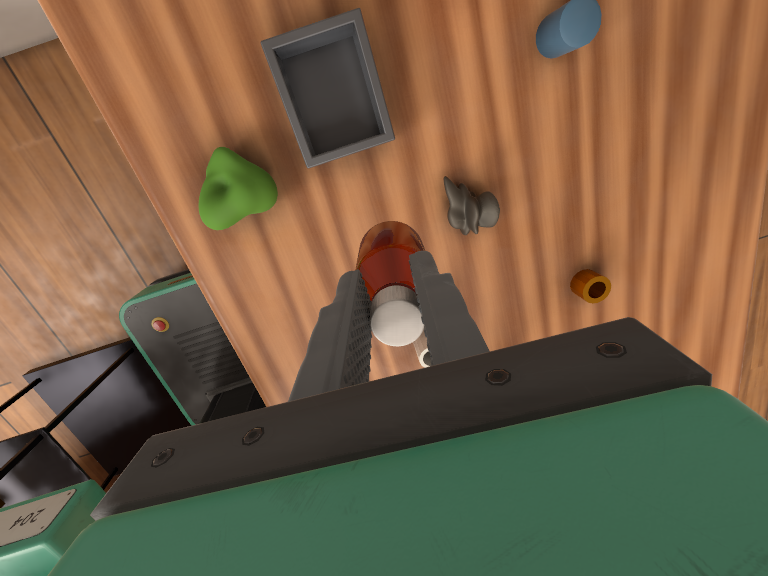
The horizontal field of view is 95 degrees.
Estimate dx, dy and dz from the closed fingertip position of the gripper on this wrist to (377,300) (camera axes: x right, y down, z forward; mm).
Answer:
(-6, 9, -19)

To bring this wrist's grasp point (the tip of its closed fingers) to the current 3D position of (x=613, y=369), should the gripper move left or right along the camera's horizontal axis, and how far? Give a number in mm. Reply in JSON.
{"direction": "right", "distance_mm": 36}

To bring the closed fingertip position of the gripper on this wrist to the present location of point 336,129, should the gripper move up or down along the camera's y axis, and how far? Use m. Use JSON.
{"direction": "up", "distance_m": 0.179}

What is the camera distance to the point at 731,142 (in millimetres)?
465

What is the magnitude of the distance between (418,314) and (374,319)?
0.067 ft

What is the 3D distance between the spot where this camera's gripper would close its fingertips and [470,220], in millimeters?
285

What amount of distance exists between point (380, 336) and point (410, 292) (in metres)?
0.03

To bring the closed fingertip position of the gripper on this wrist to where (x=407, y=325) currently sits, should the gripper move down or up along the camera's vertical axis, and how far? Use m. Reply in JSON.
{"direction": "down", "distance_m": 0.021}

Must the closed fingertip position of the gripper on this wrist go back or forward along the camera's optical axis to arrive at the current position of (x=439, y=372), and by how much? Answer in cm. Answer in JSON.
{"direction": "back", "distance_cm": 11.3}

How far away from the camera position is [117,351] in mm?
1276

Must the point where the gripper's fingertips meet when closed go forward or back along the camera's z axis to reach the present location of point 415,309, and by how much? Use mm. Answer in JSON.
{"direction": "back", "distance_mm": 25}

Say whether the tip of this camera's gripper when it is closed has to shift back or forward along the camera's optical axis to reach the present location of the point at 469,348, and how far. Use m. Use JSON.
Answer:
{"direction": "back", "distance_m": 0.092}

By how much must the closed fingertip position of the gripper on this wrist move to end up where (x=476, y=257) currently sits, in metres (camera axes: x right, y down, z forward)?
(0.125, -0.039, 0.302)

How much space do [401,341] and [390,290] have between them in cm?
2.5

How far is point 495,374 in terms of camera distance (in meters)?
0.07

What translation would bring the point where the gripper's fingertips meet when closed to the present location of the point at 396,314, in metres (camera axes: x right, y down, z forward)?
(0.003, 0.015, -0.024)

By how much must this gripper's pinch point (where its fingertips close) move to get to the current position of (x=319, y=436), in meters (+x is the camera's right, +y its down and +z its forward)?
(-0.015, 0.031, -0.120)

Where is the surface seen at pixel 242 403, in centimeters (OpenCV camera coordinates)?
(-41.3, 33.8, 102.6)

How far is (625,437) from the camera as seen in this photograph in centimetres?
4.8

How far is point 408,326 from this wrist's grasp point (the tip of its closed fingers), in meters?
0.03
